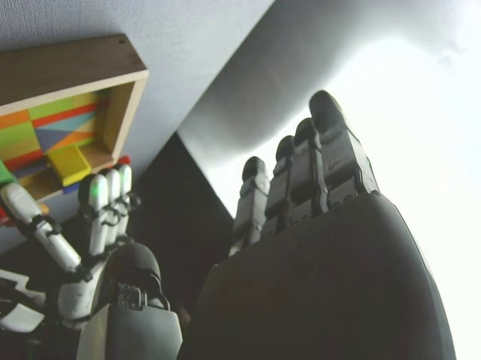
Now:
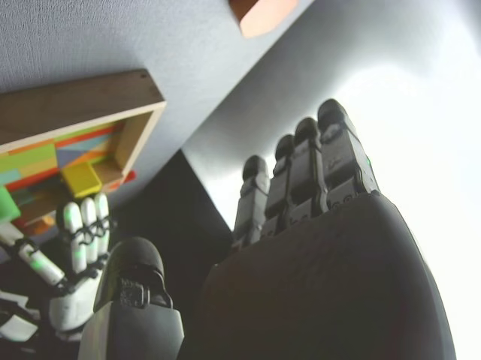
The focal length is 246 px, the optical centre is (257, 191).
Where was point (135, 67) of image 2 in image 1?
[112, 32]
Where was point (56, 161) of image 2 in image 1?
[38, 143]
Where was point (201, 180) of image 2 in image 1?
[201, 167]
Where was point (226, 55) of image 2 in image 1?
[216, 20]
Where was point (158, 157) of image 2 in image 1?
[152, 141]
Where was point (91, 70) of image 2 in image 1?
[60, 34]
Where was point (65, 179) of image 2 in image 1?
[52, 163]
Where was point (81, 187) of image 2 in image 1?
[70, 173]
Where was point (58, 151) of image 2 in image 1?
[39, 131]
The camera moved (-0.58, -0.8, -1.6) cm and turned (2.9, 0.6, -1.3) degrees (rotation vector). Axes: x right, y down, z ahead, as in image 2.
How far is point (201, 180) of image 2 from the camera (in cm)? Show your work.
Match in image 1: (201, 167)
Lens distortion: small
Without the rotation = (201, 167) rotated by (-2.9, -0.6, 1.3) degrees = (199, 178)
Parallax in x = 199 - 201 = -2 px, too small to triangulate
Estimated depth ~ 72.1 cm
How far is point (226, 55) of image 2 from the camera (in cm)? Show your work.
Match in image 1: (216, 20)
Lens distortion: small
Without the rotation = (216, 20) rotated by (-2.9, -0.6, 1.3) degrees = (218, 37)
Parallax in y = 37 - 55 = -18 px
Pixels from centre = 37 - 191 = -154 px
Depth = (focal length * move down - pixels from centre * move ahead) / parallax = (246 * (-0.8) - (-154) * (-1.6)) / (-18) = (-196.8 - 246.4) / (-18) = -443.2 / (-18) = 24.6 cm
